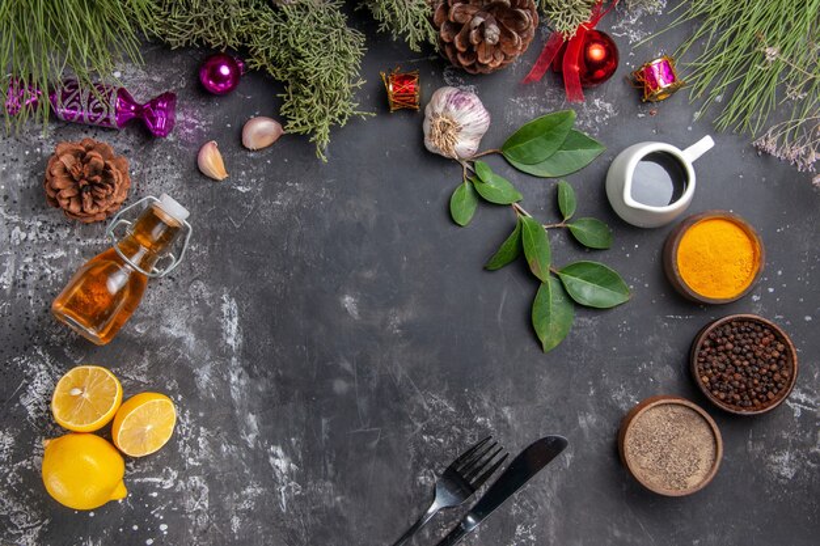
Query: how long is the glass oil bottle at (122, 270)
Answer in inches.
Result: 4.8
Query: I want to know how far the bowl of black peppercorn at (744, 364) is from the camera. Answer in inches.
Result: 37.5
Query: Please check if the white ceramic pitcher at (626, 182)'s width goes beyond 1.5 inches.
Result: yes
